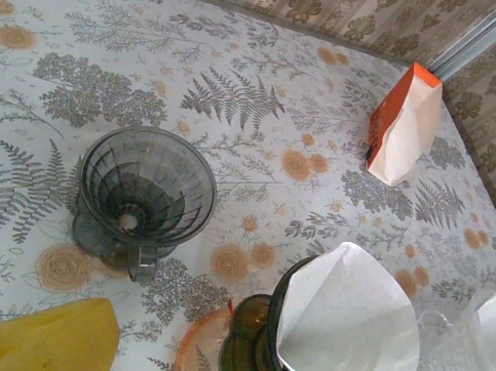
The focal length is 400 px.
As a shutter curtain closes across the frame starting from the right, which is hidden last, the white coffee filter at pixel 346,326 or the dark green dripper at pixel 250,357?
=> the dark green dripper
In a top-to-bottom list of what's in the photo, would the empty grey dripper at pixel 146,190 be placed ahead of the white coffee filter at pixel 346,326?
=> yes
If the wrist rolled 180 degrees so the camera is upside down, would the white coffee filter at pixel 346,326 show up to the right or left of the empty grey dripper at pixel 146,190?
=> left
Would pulling the empty grey dripper at pixel 146,190 toward the dark green dripper at pixel 250,357 mean dragging it to the right in the image?
=> yes
